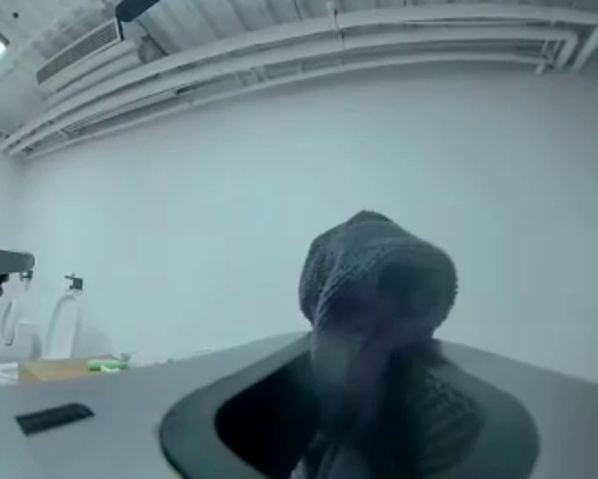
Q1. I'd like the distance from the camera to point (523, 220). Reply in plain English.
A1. Approximately 1.11 meters.

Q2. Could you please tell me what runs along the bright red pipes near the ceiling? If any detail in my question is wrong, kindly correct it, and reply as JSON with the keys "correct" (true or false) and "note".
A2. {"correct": false, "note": "The pipes near the ceiling are white or pale grey, not bright red."}

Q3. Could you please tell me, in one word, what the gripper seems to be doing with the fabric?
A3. Holding

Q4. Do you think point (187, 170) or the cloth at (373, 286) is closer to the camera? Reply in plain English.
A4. The cloth at (373, 286) is in front.

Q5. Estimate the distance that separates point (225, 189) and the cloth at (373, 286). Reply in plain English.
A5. I get 1.73 meters.

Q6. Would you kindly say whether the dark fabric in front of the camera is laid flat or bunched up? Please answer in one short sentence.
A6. The dark fabric is bunched up.

